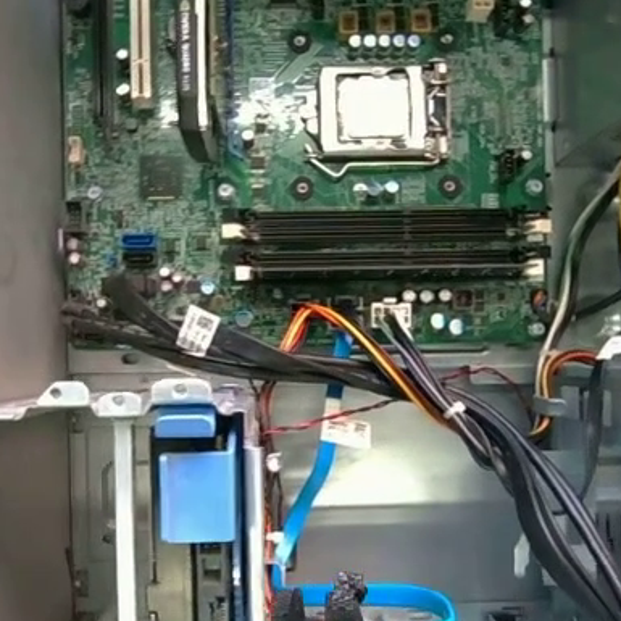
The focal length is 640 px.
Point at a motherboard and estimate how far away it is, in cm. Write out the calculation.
Location: (289, 139)
Opposite edges: (65, 159), (544, 159)
Apparent size = 544 - 65 = 479 px
Physical size: about 24.1 cm
Depth = focal length * physical size / apparent size = 640 * 24.1 / 479 = 32.2 cm
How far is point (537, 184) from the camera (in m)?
0.32
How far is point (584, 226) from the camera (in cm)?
31.8
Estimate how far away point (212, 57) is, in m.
0.25
